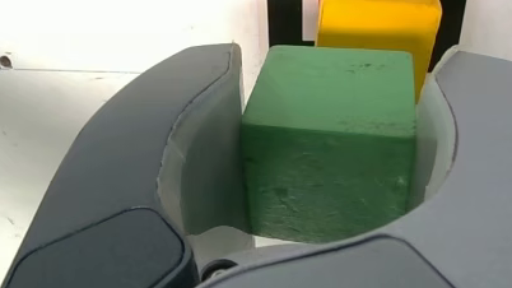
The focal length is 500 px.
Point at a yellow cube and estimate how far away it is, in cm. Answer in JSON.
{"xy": [376, 8], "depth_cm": 16.5}
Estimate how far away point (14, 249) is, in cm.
40.6
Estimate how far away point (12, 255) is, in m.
0.412
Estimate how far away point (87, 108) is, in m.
0.314
